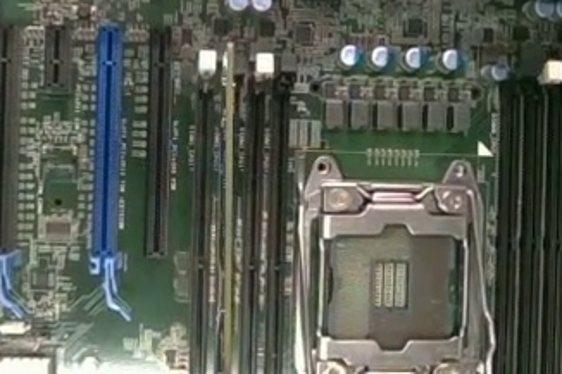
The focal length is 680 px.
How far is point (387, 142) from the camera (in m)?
0.280
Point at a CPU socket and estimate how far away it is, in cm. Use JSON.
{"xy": [392, 305], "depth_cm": 27.7}
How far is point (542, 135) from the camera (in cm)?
27.9
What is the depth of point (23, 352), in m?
0.275
